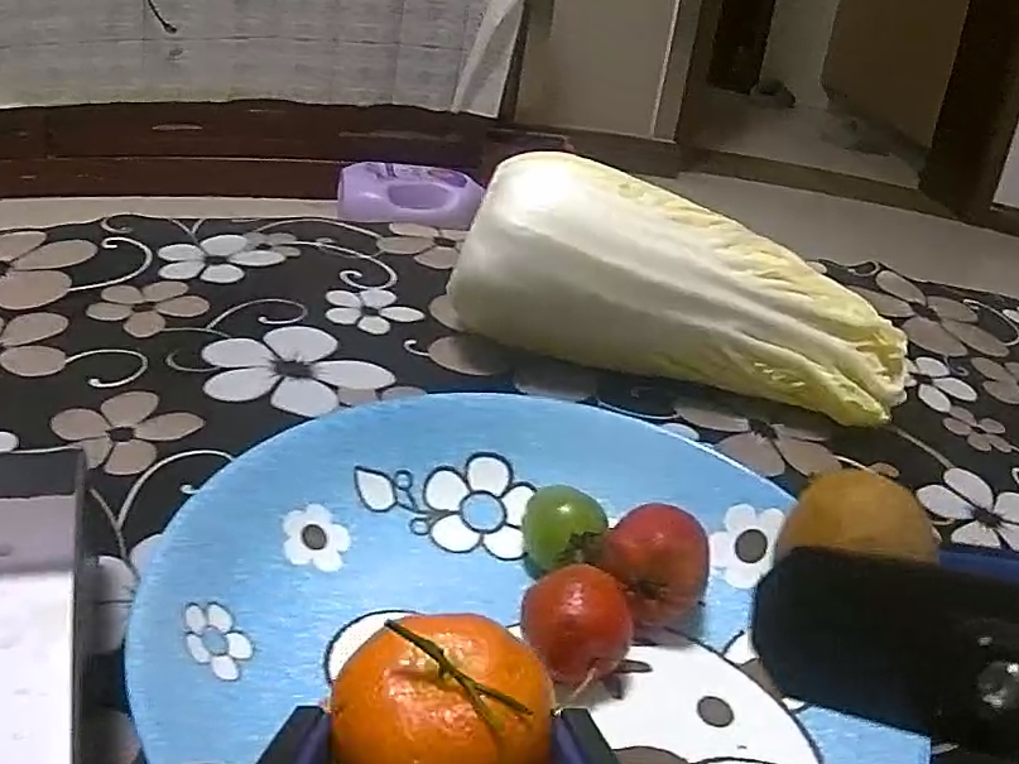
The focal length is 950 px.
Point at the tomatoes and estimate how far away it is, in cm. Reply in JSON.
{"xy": [615, 591], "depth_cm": 24.5}
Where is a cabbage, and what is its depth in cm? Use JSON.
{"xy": [666, 288], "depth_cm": 35.7}
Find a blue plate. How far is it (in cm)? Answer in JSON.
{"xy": [318, 503], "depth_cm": 28.3}
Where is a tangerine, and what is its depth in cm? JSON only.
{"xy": [442, 717], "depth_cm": 14.0}
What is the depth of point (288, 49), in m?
1.507
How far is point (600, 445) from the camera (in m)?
0.306
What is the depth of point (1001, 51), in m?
2.019
